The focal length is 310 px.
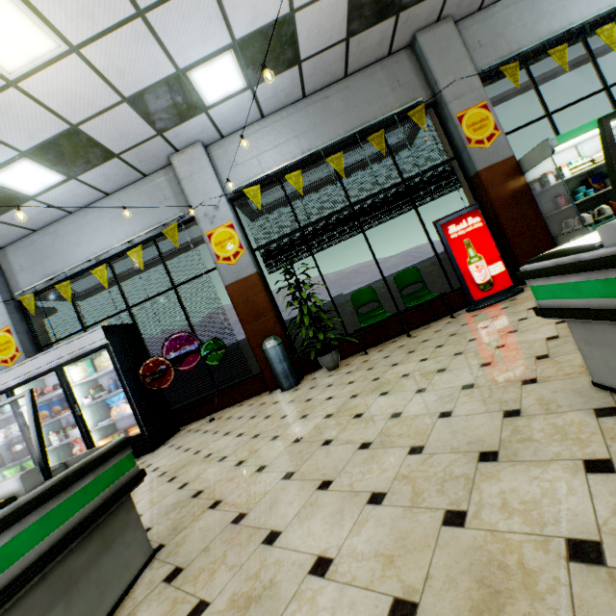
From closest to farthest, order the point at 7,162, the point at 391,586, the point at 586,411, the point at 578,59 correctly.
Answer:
the point at 391,586, the point at 586,411, the point at 7,162, the point at 578,59

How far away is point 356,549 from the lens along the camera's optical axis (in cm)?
139

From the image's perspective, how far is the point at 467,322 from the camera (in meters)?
4.66

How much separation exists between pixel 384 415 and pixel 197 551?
1.65 metres

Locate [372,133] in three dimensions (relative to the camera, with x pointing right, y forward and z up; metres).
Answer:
(1.27, 6.03, 3.42)

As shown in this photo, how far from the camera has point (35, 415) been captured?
1.68 metres

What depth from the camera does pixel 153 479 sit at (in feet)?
12.0

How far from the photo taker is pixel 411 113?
562 cm

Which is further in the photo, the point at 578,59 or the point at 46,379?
the point at 578,59

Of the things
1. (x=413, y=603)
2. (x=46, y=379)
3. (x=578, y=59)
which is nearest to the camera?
(x=413, y=603)

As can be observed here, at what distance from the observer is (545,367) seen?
2289mm

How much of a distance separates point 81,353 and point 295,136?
5578mm

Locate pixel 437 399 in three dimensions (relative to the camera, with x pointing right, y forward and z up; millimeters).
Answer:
(1060, 2521, -753)

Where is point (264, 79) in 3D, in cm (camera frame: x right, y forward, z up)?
(-74, 519, 385)

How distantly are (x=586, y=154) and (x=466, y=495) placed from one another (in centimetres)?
690

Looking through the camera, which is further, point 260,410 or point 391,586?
point 260,410

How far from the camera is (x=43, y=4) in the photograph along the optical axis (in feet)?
10.2

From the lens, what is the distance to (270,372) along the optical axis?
5898mm

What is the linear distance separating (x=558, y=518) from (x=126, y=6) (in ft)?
18.2

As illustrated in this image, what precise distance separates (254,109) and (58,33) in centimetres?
303

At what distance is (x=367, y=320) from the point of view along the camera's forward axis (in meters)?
5.73

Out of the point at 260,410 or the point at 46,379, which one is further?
the point at 46,379

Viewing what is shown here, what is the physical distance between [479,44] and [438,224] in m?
3.64
